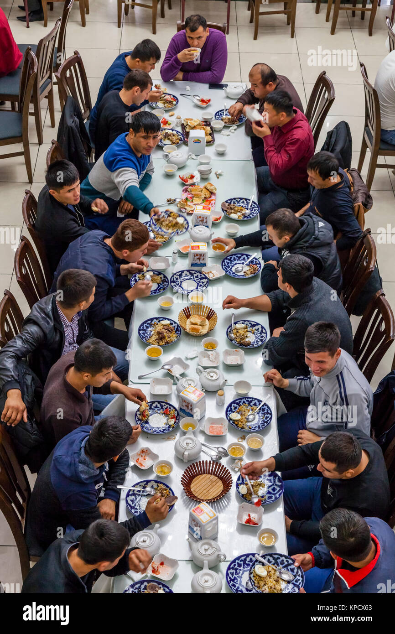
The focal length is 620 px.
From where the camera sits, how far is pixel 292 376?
150 inches

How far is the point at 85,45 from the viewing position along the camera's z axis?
24.9ft

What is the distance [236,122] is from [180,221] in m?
1.51

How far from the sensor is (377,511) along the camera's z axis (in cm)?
293

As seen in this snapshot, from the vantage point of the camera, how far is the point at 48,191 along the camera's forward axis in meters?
4.06

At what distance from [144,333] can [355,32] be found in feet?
20.3

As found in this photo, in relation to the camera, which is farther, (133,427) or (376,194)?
(376,194)

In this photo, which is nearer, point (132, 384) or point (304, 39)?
point (132, 384)

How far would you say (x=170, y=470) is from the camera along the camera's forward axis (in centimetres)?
307

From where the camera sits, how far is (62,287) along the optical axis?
11.2ft

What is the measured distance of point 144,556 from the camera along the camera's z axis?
8.79ft

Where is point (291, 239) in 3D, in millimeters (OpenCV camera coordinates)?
(602, -499, 4008)

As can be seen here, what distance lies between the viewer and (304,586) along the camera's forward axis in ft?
9.58

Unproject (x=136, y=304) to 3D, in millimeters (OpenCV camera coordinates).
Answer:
(-381, -78, 3904)

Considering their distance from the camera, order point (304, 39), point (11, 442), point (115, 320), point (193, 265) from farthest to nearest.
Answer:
point (304, 39) → point (115, 320) → point (193, 265) → point (11, 442)

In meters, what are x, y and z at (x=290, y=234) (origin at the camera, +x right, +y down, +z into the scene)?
(0.60, -0.53, 4.01)

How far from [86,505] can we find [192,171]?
290 centimetres

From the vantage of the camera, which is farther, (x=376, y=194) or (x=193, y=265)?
(x=376, y=194)

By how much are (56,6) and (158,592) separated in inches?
307

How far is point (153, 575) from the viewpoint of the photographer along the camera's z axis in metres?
2.68

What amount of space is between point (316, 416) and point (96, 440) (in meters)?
1.24

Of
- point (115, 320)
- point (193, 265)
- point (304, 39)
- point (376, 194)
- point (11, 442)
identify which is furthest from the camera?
point (304, 39)
